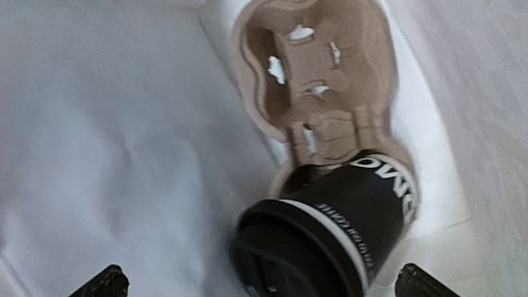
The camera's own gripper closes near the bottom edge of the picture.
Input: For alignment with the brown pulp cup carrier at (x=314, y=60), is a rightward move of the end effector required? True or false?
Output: True.
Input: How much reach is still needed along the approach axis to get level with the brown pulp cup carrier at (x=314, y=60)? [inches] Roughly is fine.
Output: 6 in.
